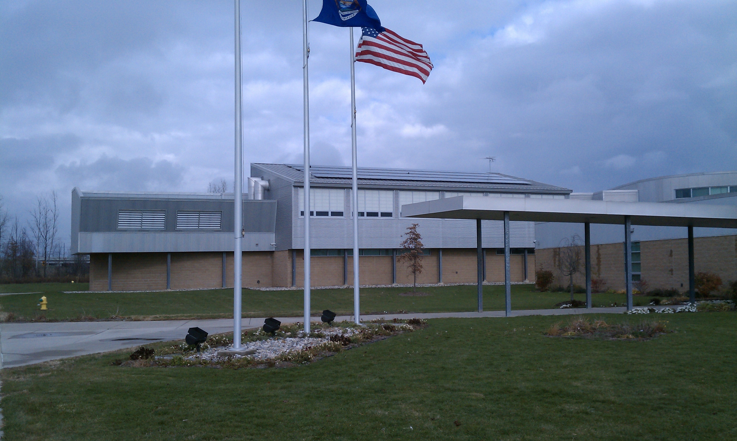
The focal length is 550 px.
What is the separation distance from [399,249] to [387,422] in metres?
38.3

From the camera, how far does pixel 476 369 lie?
10164 mm

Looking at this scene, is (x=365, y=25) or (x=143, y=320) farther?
(x=143, y=320)

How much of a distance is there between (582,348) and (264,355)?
6.95 m

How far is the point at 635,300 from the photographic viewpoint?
27984 mm

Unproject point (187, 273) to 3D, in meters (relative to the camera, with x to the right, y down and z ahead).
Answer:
(-13.74, 3.98, 41.69)

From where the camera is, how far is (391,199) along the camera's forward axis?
44.1 m

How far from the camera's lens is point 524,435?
638 cm

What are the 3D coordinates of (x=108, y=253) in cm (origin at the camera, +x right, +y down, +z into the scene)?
(-1860, 237, 3938)

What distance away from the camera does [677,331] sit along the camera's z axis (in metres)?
14.3

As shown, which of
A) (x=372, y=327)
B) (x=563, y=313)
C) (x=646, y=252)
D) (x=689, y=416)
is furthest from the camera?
(x=646, y=252)

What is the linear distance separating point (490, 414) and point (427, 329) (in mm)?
8990

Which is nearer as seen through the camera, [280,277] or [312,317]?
[312,317]

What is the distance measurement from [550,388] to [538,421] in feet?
5.93

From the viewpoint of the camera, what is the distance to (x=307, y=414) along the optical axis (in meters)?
7.30

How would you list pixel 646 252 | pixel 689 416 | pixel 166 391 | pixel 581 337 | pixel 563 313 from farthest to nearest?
pixel 646 252
pixel 563 313
pixel 581 337
pixel 166 391
pixel 689 416

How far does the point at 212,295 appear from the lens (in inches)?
1406

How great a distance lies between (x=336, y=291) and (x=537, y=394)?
31.6 metres

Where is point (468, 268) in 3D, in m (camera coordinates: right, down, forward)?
(8.71, 4.20, 47.69)

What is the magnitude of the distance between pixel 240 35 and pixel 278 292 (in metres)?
27.7

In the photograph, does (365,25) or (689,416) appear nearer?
(689,416)

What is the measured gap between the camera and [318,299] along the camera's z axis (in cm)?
3391

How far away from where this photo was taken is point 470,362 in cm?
1084
